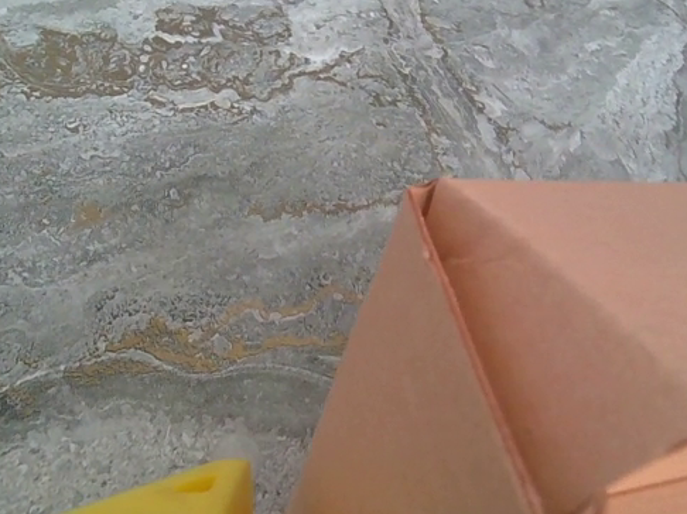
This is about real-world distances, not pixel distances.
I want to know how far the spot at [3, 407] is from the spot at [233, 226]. approximately 2.9 inches
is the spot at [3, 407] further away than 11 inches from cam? no
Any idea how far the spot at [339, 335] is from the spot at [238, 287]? approximately 1.2 inches
